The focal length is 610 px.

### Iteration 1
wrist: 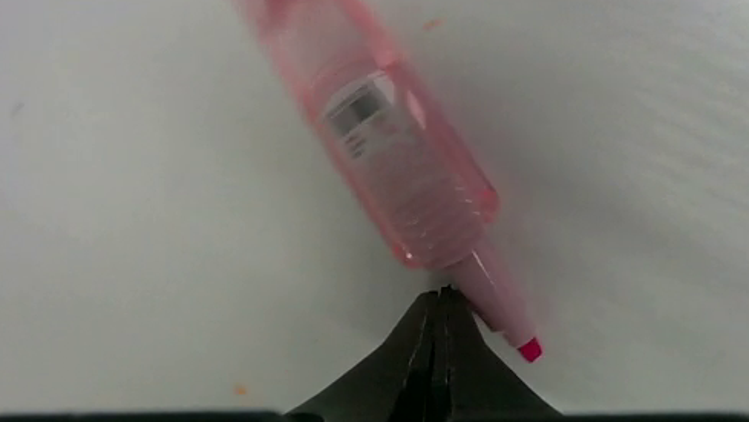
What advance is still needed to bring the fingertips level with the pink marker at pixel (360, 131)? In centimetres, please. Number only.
2.0

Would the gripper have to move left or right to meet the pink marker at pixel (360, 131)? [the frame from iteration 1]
left


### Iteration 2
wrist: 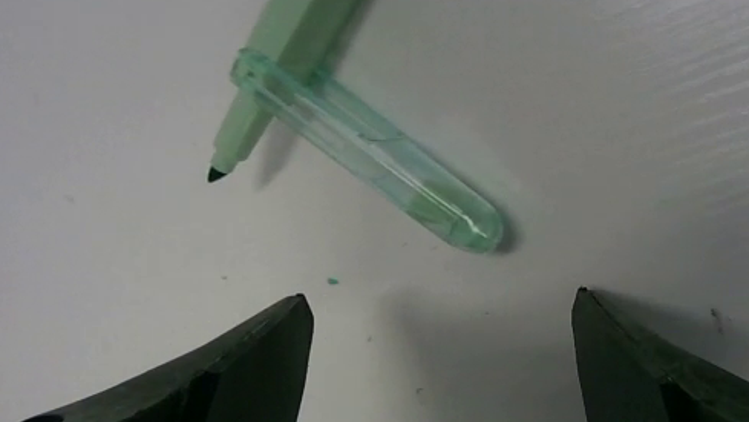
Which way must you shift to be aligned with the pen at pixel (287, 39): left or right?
left

